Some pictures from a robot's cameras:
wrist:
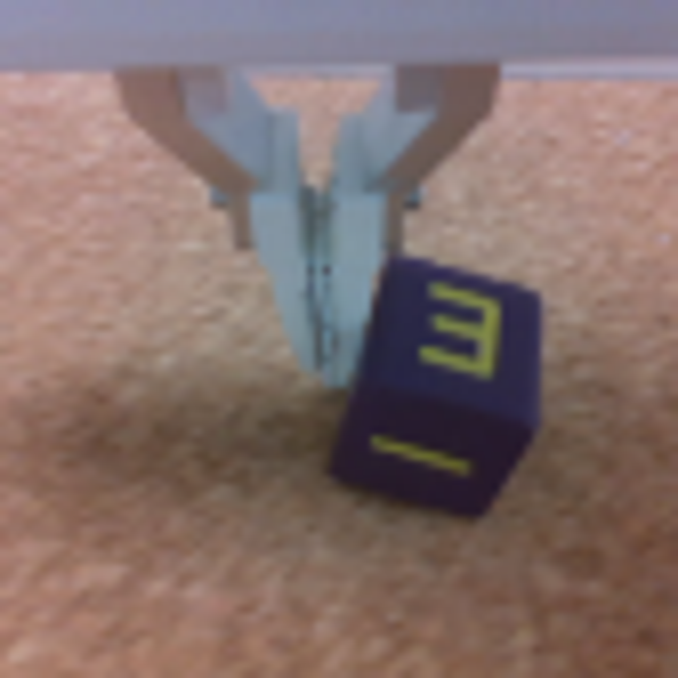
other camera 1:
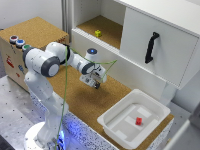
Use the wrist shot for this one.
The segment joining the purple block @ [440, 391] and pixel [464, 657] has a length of 2.0 inches.
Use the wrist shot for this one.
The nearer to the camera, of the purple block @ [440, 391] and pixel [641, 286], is the purple block @ [440, 391].
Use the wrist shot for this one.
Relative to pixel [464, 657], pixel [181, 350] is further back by 2.1 inches.
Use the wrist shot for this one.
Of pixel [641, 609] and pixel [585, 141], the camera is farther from pixel [585, 141].
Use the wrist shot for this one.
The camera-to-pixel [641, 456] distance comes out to 7.5 inches.
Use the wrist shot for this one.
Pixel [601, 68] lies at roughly 12.0 inches from the camera.
